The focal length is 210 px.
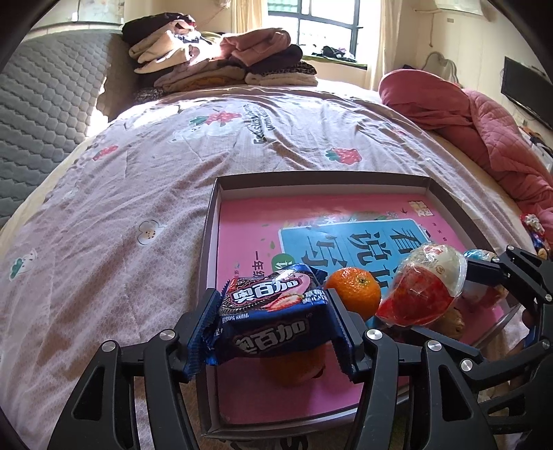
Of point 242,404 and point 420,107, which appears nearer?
point 242,404

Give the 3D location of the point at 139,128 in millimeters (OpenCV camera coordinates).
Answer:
(-337, -276, 410)

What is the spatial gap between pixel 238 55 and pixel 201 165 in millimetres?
922

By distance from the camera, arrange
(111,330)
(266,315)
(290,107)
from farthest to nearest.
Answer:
(290,107) > (111,330) > (266,315)

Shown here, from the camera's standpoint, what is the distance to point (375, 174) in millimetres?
242

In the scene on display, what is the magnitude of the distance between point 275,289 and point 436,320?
0.098 meters

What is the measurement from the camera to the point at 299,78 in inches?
34.18

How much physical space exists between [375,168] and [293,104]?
1.141ft

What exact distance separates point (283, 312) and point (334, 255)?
0.375 ft

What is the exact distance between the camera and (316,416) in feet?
0.310

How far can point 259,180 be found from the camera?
9.03 inches

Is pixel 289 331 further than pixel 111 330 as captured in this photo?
No

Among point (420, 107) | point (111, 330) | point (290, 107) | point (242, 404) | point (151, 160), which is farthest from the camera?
point (420, 107)

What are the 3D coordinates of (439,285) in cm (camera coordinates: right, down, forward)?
(9.6, 2.8, 9.4)

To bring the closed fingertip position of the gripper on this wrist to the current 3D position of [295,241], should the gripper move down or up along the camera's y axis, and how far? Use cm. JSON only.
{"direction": "up", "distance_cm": 3.1}

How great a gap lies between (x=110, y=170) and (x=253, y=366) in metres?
0.380

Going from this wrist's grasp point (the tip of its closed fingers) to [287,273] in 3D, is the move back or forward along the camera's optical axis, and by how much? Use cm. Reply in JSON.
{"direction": "back", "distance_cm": 2.1}

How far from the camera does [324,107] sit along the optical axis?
19.78 inches

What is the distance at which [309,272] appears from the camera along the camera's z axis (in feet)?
0.353

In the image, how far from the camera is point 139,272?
0.526ft

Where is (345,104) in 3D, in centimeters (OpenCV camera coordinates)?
(22.8, -42.0, 55.1)

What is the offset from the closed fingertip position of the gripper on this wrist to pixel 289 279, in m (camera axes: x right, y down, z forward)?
(0.008, -0.014, -0.027)

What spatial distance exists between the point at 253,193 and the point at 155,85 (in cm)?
112.2

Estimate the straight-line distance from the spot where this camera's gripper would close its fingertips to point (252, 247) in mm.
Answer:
67

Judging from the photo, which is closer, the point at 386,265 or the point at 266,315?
the point at 266,315

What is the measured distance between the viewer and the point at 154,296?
149mm

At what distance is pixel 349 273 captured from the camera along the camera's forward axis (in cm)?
13.3
